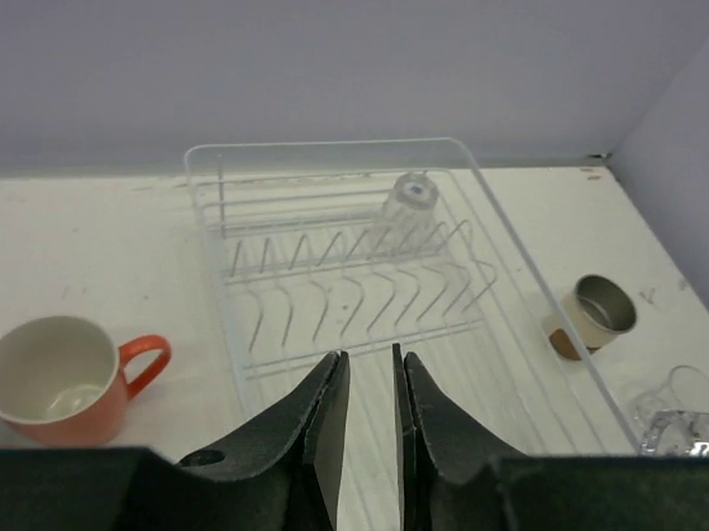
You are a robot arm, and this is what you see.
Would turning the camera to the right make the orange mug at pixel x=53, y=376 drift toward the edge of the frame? yes
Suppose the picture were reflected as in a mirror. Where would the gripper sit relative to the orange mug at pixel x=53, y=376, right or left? left
